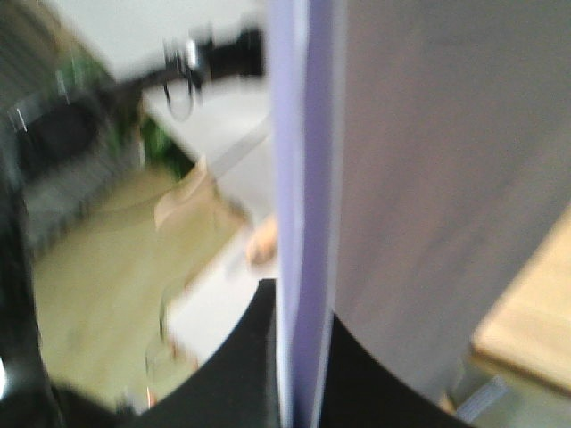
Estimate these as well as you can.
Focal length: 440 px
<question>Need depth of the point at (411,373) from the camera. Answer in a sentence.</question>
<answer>Measured from the camera, the point at (411,373) is 230 millimeters away.</answer>
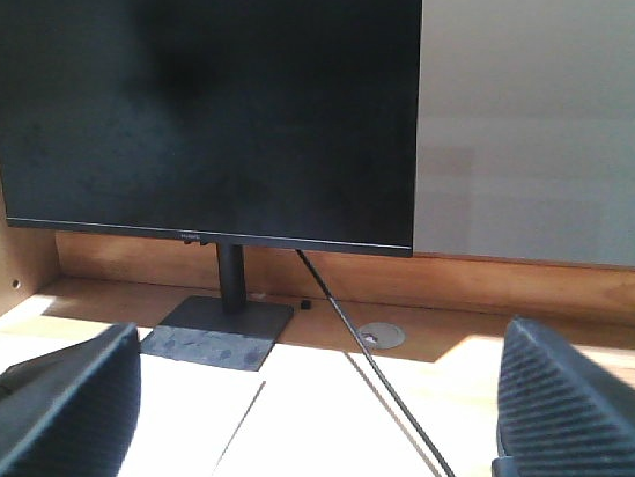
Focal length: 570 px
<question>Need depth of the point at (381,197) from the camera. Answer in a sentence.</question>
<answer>Measured from the camera, the point at (381,197) is 618 millimeters away.</answer>
